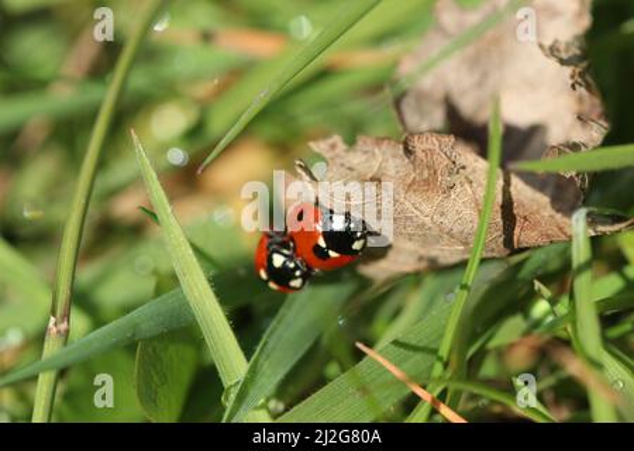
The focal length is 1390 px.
Q: What depth would a depth sensor at the camera report for the curled dead leaf near (444, 200)? Answer in a sentence.
A: The range from the camera to the curled dead leaf near (444, 200) is 0.113 m.
Q: What's the length of the vector from the blade of grass near (472, 264) to the mating ladybug pair near (309, 247)? Answer in a sentence.
A: The distance of the blade of grass near (472, 264) from the mating ladybug pair near (309, 247) is about 0.018 m.
Q: In this picture, how far from the camera is the surface at (381, 320)? Answer in a sentence.
A: The surface at (381, 320) is at a depth of 0.124 m.
Q: how far away is the surface at (383, 306) from the curled dead leaf near (444, 200)
Answer in a sentence.
A: distance from the curled dead leaf near (444, 200) to the surface at (383, 306) is roughly 0.015 m
Q: Compute the norm of the vector from the surface at (381, 320) to the surface at (434, 158). Answer in a sentence.
A: The 3D distance between the surface at (381, 320) and the surface at (434, 158) comes to 0.018 m.
Q: Estimate how far from the lens the mating ladybug pair is. Answer in a sentence.
A: The distance between the lens and the mating ladybug pair is 0.119 m.
